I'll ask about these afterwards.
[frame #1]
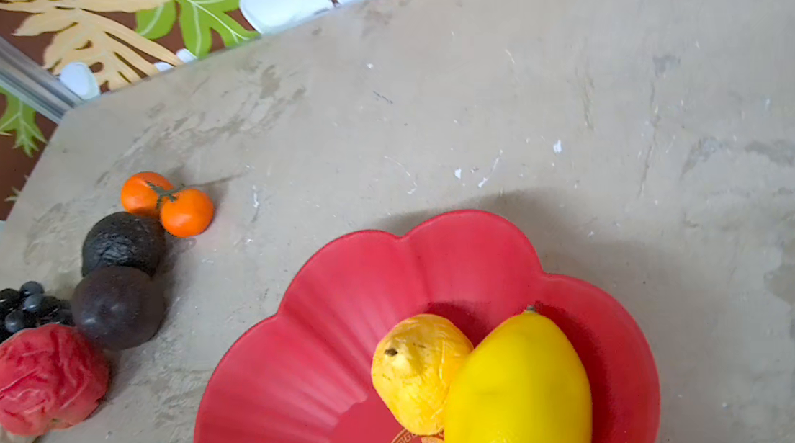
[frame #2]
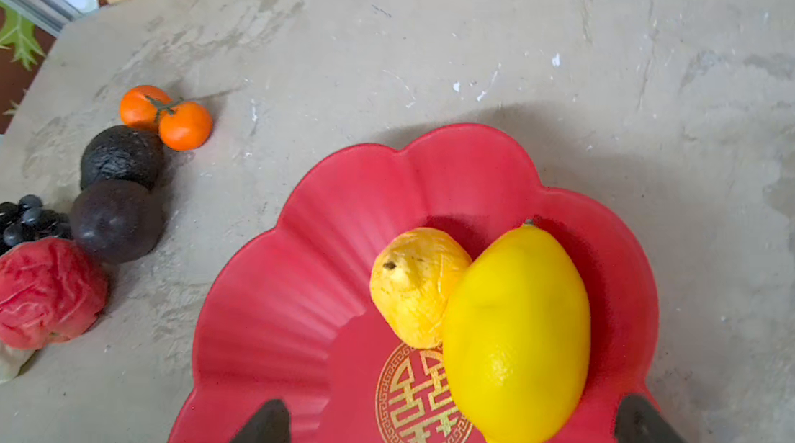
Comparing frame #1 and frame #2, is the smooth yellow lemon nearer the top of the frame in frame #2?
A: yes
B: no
A
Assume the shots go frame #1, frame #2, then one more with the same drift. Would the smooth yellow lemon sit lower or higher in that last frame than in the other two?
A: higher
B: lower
A
